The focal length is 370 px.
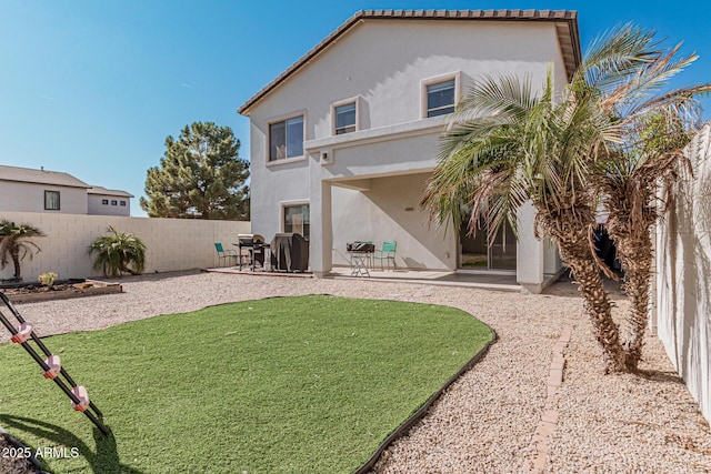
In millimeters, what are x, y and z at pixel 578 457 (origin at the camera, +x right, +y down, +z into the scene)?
(1691, 1678, 2797)

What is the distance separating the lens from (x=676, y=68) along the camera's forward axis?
12.6 feet

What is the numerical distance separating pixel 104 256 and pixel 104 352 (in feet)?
34.0

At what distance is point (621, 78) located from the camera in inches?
171

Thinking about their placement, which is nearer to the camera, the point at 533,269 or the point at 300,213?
the point at 533,269

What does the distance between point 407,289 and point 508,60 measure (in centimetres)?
795

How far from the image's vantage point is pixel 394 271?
1481cm

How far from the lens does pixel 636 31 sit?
417 cm

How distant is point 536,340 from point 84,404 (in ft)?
18.9

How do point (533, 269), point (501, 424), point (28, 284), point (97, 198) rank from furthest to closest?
1. point (97, 198)
2. point (28, 284)
3. point (533, 269)
4. point (501, 424)

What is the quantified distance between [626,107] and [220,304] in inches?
337

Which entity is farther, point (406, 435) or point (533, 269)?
point (533, 269)

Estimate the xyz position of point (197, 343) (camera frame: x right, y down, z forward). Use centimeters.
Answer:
(-246, 166, 572)

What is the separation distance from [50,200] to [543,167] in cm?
3917

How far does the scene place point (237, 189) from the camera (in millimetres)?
34562

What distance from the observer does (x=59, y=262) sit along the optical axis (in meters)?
13.3

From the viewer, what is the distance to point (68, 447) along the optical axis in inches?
114

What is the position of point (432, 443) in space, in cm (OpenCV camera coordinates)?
(63, 169, 301)

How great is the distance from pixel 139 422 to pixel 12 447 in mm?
865

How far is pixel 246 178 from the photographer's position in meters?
35.2

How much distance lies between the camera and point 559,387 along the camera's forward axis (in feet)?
13.3

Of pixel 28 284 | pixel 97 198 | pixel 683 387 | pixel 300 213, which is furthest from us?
pixel 97 198

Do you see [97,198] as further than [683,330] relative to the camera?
Yes
